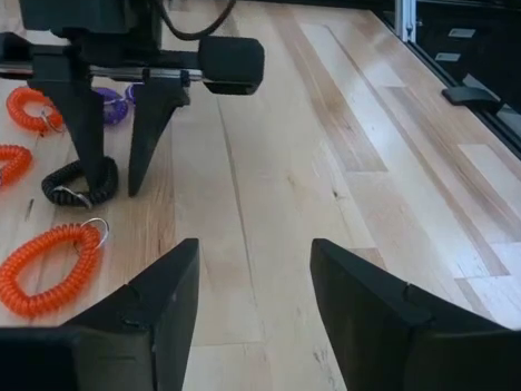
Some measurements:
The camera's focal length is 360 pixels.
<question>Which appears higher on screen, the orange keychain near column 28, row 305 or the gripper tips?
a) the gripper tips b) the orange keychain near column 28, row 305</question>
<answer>a</answer>
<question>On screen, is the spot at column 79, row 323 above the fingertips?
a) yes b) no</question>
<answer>b</answer>
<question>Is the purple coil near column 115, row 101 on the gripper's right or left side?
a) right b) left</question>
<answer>b</answer>
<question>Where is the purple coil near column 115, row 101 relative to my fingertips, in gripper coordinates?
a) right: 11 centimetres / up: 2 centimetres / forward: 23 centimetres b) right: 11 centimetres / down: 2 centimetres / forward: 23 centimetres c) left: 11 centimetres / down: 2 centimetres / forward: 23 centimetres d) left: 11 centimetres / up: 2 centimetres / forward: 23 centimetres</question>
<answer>d</answer>
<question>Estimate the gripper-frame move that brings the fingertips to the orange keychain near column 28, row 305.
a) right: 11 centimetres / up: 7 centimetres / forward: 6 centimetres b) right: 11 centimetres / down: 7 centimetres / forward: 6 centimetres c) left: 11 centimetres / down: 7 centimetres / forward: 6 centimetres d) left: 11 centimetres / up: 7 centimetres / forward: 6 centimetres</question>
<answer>c</answer>
